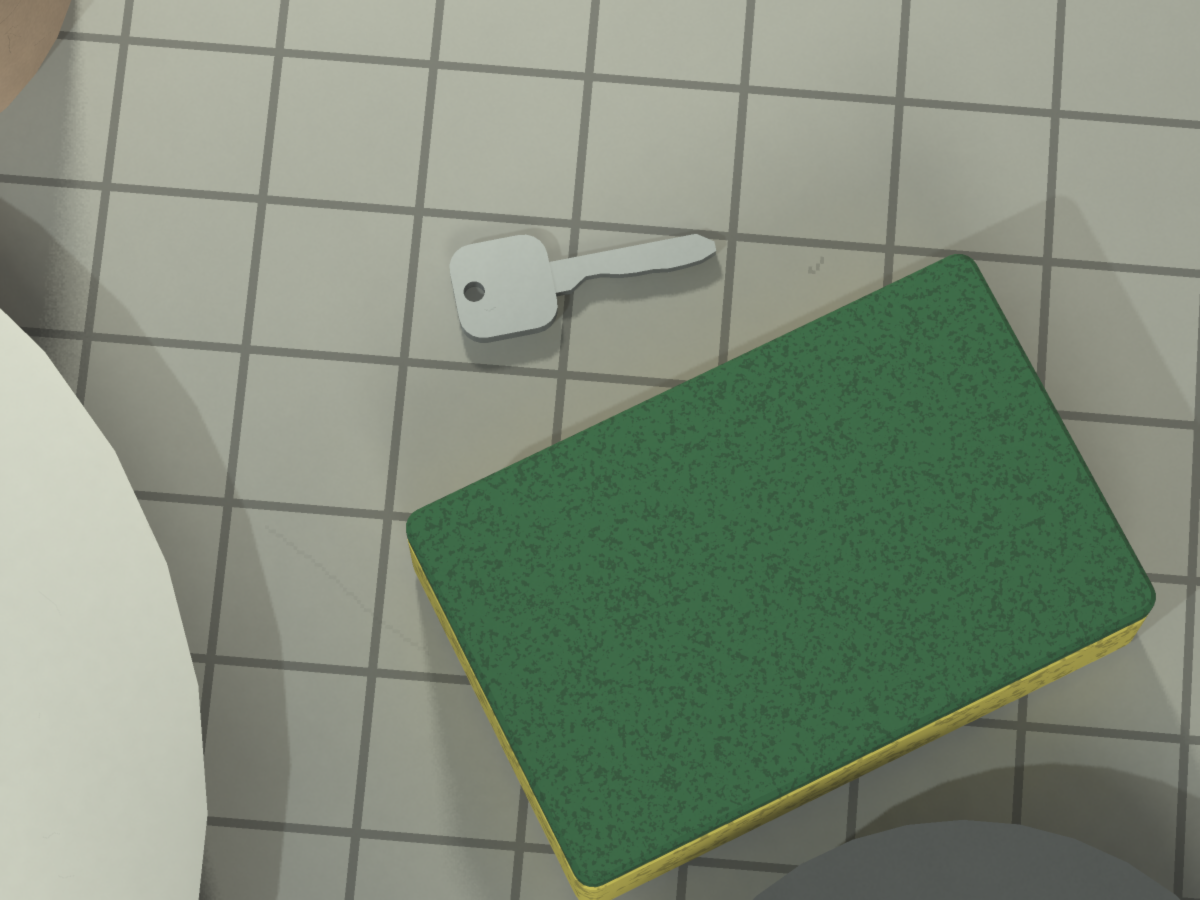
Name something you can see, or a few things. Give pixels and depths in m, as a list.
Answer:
- key (539, 281): 0.706 m

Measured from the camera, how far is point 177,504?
2.291 ft

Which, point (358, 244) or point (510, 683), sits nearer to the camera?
point (510, 683)

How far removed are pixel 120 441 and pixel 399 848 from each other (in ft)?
0.304

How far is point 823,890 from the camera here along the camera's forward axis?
655mm

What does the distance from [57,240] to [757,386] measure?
0.138m

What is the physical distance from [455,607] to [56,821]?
81 mm

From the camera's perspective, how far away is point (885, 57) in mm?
721

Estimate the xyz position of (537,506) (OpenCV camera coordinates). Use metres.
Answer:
(-0.011, 0.010, 0.668)

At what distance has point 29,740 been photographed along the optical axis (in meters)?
0.675

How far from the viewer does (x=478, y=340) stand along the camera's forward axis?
0.705m

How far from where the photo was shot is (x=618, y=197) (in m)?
0.714

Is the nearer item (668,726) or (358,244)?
(668,726)

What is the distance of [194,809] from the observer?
2.173 ft

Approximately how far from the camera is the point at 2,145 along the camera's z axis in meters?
0.717

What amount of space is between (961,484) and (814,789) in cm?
6.0

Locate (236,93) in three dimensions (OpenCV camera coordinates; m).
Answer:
(-0.069, -0.068, 0.719)
